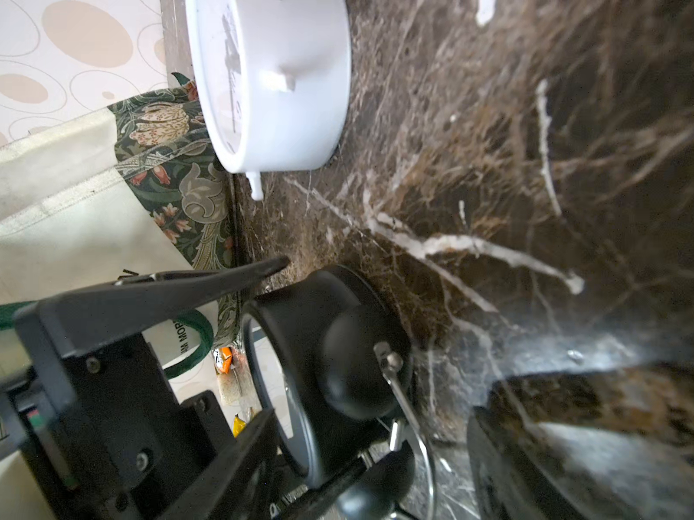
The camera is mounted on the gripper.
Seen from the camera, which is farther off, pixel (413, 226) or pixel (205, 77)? Pixel (205, 77)
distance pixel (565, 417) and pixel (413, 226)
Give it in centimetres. About 6.9 centimeters
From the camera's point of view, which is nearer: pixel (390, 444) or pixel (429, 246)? Pixel (429, 246)
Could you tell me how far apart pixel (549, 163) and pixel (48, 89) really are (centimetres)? About 79.3 centimeters
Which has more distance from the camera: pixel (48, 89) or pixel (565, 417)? Pixel (48, 89)
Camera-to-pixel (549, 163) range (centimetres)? About 6.4 centimeters
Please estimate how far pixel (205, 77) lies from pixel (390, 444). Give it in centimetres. About 18.6 centimeters
